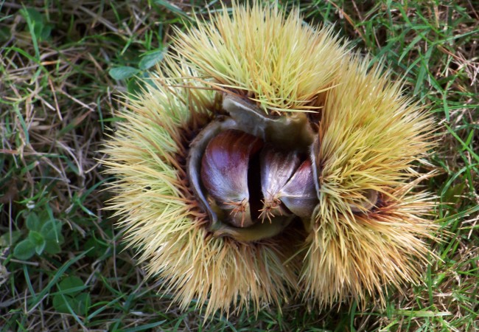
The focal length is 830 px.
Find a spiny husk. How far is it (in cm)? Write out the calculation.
Pixel: (177, 209)
Opposite edges: (129, 101), (237, 309)
Size in the image = sqrt((237 - 129)^2 + (309 - 101)^2) = 234 px
Actual size: about 6.2 cm
Depth = focal length * actual size / size in the image = 830 * 6.2 / 234 = 22.0 cm
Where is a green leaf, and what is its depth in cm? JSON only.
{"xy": [123, 72], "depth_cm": 26.5}
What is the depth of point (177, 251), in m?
0.22
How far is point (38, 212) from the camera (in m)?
0.27
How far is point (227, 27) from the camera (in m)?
0.21
